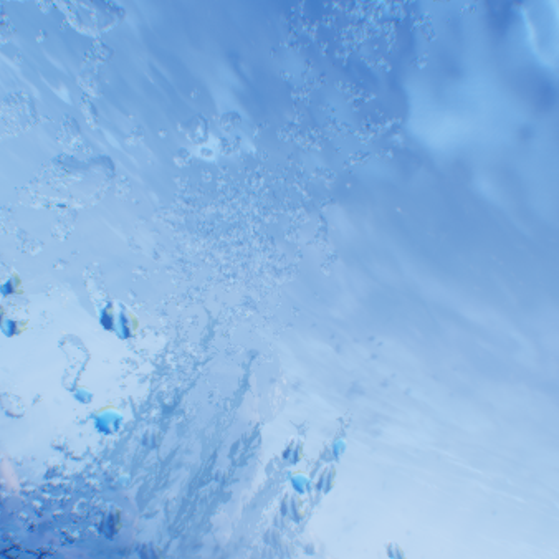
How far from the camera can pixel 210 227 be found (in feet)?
72.8

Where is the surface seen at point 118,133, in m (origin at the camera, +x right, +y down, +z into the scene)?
(-5.88, -5.16, 19.66)

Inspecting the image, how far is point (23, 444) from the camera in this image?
35436mm

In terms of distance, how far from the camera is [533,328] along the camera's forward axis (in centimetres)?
1692

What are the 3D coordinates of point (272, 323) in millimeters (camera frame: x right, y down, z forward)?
(-444, 2436, 27827)

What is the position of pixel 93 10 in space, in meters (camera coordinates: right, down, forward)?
(-5.07, -7.13, 15.06)

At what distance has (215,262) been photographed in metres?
24.9

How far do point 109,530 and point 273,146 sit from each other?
38.8ft

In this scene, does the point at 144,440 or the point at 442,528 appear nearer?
the point at 144,440

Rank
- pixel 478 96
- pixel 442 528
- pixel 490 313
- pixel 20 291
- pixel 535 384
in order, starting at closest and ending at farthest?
pixel 20 291, pixel 478 96, pixel 490 313, pixel 535 384, pixel 442 528

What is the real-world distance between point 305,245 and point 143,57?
26.3 feet

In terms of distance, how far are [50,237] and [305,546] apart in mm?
23786

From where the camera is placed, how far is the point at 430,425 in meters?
28.8

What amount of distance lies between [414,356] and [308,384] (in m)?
12.1

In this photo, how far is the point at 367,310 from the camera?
2134 centimetres

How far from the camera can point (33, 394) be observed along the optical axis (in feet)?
130

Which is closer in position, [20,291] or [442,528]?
[20,291]

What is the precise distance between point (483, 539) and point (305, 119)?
4626 centimetres

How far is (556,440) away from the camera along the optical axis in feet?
74.2

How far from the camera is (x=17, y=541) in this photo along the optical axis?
820 centimetres

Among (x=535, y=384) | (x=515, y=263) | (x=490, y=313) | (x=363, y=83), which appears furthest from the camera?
(x=535, y=384)

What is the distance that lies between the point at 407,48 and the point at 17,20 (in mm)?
12577
